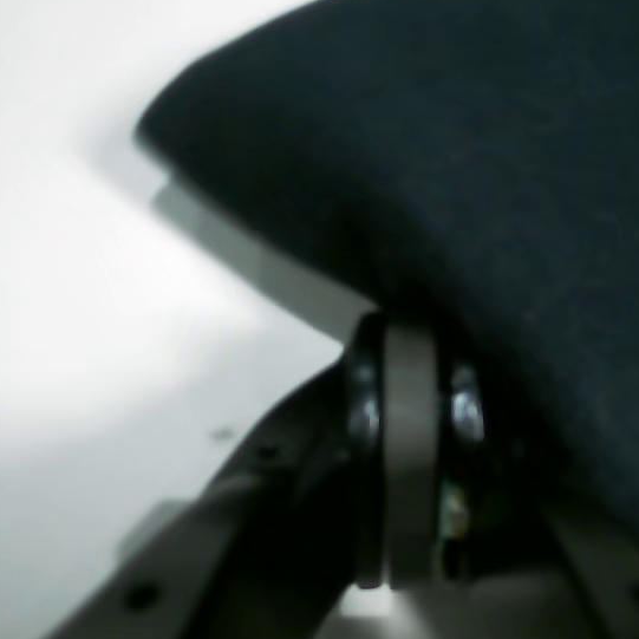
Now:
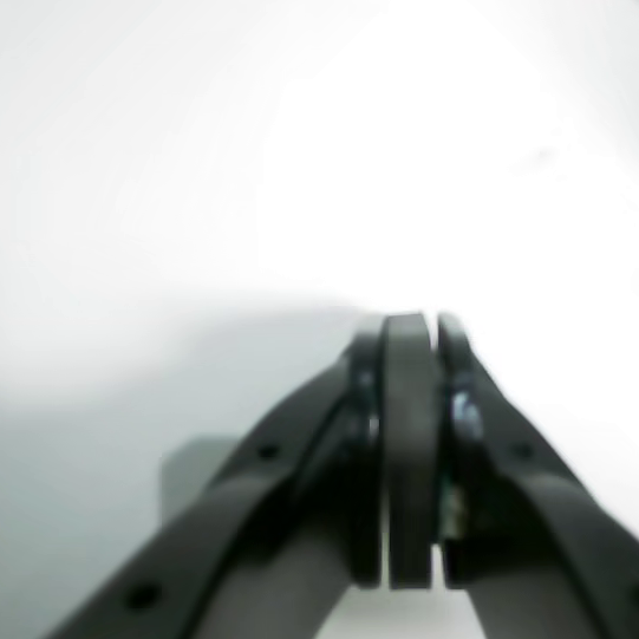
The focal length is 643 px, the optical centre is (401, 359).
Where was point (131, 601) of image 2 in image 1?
on the gripper
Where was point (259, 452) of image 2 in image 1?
on the gripper
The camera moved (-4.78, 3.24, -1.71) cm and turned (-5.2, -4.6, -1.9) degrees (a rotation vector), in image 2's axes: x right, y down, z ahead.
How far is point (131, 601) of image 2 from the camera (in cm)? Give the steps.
Same point in image 1: it moves with the camera, so can't triangulate
Depth ≈ 6.2 cm
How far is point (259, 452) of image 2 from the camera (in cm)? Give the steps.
Same point in image 1: it moves with the camera, so can't triangulate
Depth ≈ 8.3 cm
